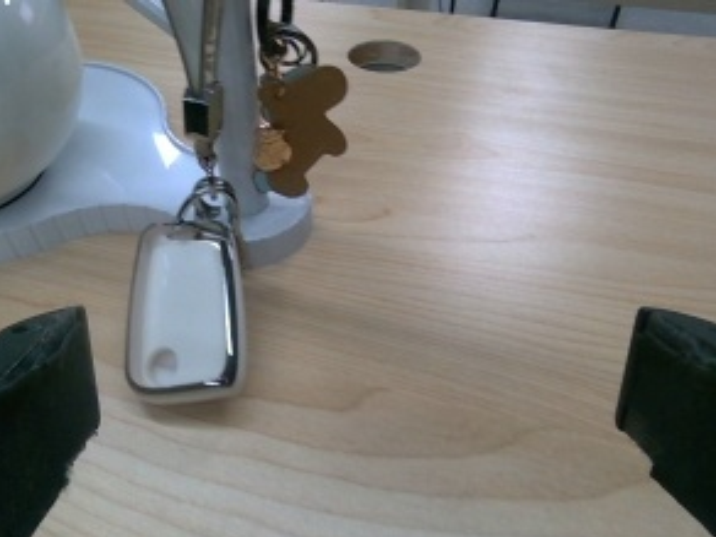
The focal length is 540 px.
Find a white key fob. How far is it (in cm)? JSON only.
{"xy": [185, 346], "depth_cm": 17.7}
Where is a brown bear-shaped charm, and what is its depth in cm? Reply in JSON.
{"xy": [297, 99], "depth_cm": 19.6}
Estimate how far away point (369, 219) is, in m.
0.248
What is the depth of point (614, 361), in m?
0.193
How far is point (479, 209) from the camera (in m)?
0.252
